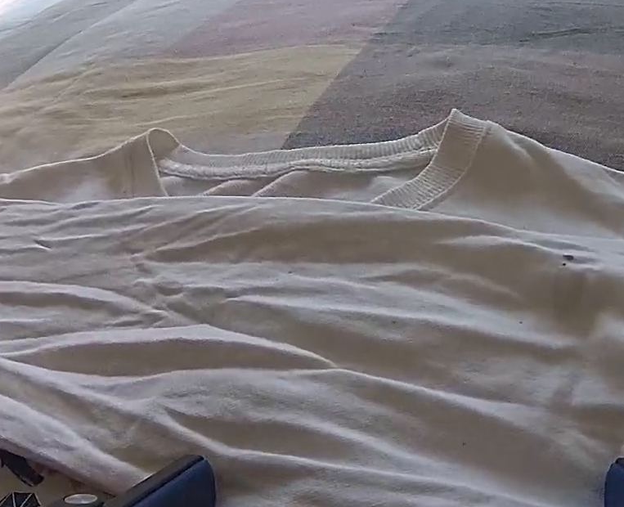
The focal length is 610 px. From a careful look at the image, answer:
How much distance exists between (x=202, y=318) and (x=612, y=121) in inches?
8.40

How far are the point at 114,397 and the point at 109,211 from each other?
11.8 cm

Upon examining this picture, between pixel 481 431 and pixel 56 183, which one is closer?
pixel 481 431

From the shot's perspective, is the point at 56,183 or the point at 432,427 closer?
the point at 432,427

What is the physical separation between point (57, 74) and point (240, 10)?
6.68 inches

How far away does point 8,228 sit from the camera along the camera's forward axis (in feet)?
0.935

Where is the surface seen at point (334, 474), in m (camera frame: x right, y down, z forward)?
(0.005, 0.054, 0.144)

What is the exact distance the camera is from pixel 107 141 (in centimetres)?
35.6

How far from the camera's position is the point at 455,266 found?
7.76 inches

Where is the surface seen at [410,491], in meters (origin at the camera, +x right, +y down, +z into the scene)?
(0.023, 0.056, 0.135)

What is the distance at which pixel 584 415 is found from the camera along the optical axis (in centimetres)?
14.3

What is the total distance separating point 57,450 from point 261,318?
0.255 feet

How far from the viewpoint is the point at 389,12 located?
0.441 meters

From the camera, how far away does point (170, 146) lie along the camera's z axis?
31.7cm

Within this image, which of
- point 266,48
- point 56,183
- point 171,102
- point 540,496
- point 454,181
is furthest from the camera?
point 266,48

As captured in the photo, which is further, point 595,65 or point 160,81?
point 160,81

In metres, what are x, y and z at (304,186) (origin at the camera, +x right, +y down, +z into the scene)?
(-0.003, -0.028, 0.259)

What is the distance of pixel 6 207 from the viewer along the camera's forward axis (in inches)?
12.08

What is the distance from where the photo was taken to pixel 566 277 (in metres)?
0.177

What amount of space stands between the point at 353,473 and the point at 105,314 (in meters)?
0.123

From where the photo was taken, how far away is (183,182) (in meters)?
0.287

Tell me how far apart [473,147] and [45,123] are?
1.020ft

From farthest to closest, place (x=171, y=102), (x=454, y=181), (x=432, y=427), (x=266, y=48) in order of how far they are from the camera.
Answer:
1. (x=266, y=48)
2. (x=171, y=102)
3. (x=454, y=181)
4. (x=432, y=427)
